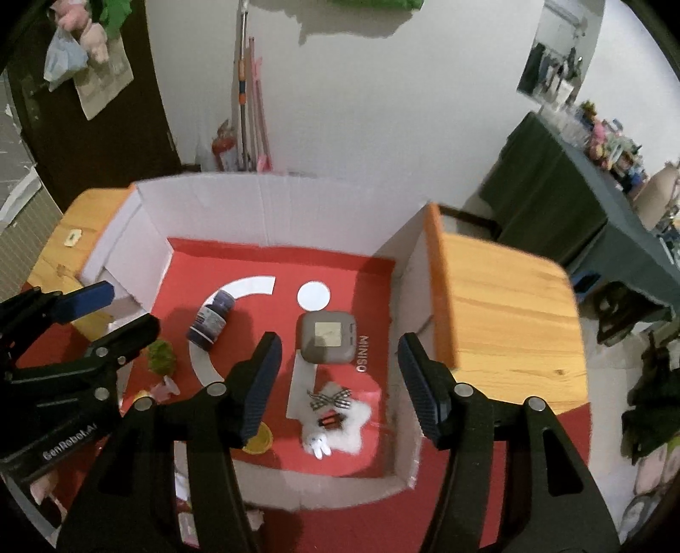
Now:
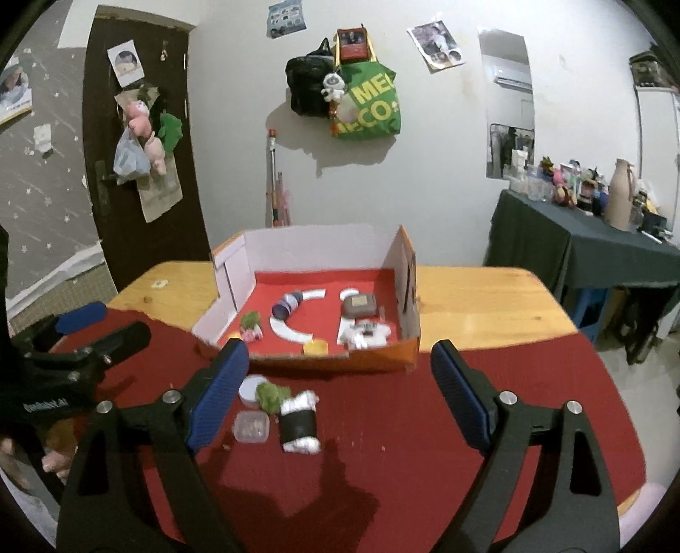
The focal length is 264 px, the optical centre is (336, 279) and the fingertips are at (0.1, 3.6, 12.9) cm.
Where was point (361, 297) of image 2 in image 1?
[331, 325]
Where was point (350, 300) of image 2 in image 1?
[312, 329]
